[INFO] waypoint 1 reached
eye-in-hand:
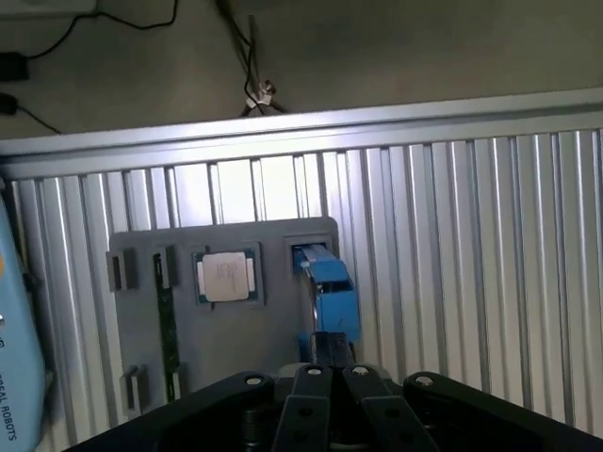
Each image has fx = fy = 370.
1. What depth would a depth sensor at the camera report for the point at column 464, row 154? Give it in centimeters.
34.1
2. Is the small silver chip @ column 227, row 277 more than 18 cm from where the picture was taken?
yes
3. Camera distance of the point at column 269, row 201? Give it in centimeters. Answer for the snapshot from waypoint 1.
33.9
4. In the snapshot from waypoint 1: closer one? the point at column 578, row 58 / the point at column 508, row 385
point at column 508, row 385
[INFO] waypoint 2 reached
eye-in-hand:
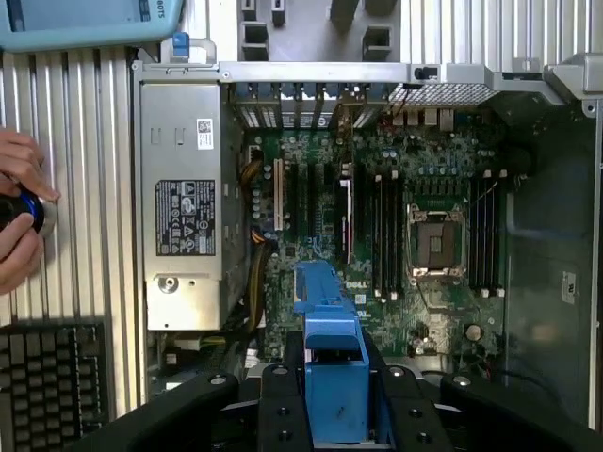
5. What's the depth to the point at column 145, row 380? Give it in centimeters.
31.7
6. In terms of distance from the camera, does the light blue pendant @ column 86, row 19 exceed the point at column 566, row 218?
yes
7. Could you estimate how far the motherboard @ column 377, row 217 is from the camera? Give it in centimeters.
45.8
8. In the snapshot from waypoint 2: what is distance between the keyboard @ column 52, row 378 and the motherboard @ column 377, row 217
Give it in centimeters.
44.8
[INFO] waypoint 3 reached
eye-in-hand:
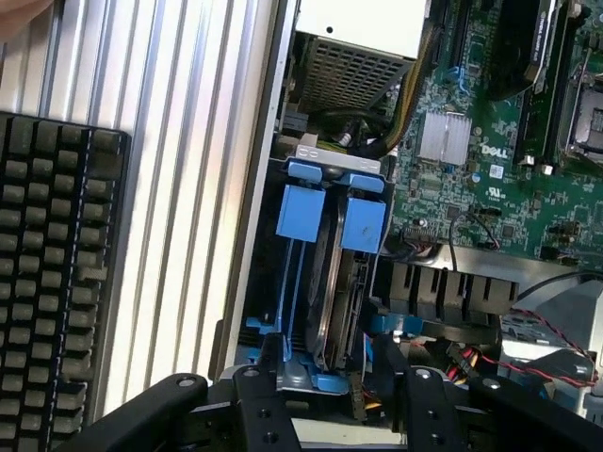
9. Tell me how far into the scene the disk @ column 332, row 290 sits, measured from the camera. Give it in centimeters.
20.0
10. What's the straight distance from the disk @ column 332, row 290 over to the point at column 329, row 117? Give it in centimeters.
11.8
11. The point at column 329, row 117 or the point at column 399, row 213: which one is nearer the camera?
point at column 329, row 117
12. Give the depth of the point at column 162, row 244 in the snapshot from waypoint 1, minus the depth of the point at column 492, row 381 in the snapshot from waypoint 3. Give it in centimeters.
22.9
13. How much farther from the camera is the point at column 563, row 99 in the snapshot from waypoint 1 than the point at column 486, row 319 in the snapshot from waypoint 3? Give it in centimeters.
7.1
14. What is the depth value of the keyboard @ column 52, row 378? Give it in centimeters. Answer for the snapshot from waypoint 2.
45.2
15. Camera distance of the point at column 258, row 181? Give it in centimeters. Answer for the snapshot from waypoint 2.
45.9
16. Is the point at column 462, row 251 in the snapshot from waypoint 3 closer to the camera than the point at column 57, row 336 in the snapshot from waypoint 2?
yes
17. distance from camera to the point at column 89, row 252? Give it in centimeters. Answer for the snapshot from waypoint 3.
29.6
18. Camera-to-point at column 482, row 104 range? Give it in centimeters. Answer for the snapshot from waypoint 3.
34.4
